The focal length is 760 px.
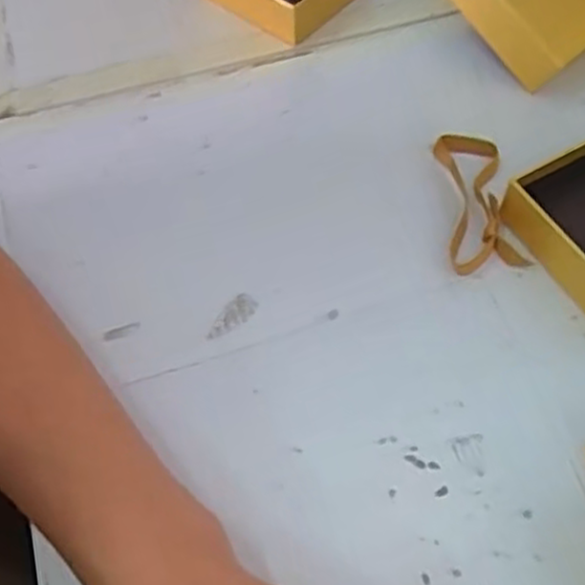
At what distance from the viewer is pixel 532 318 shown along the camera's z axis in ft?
1.25

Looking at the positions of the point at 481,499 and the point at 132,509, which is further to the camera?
the point at 481,499

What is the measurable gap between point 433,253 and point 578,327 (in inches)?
3.12

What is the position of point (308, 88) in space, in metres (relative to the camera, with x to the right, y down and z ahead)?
(0.010, -0.127, 0.459)

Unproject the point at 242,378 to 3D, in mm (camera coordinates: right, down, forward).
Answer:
(-24, 39, 366)

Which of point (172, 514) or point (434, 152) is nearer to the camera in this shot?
point (172, 514)

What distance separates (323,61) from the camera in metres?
0.47

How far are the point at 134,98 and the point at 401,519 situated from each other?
284 millimetres

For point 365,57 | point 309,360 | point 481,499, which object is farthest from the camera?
point 365,57

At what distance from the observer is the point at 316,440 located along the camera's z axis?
0.35m

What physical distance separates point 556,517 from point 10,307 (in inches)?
9.62

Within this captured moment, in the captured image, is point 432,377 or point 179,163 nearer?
point 432,377

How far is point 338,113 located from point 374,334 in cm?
14.8

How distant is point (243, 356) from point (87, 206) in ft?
0.43

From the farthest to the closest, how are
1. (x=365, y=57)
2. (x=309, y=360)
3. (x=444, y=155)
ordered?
1. (x=365, y=57)
2. (x=444, y=155)
3. (x=309, y=360)

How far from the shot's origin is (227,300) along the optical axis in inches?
15.18

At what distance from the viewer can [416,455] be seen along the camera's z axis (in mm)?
343

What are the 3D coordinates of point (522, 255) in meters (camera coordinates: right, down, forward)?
(0.119, -0.020, 0.391)

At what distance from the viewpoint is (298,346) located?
37.4cm

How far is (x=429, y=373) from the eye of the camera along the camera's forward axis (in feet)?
1.20

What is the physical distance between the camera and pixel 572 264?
1.259 ft

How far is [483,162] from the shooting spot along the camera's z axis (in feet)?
1.37

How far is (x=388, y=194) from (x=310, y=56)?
12.0cm
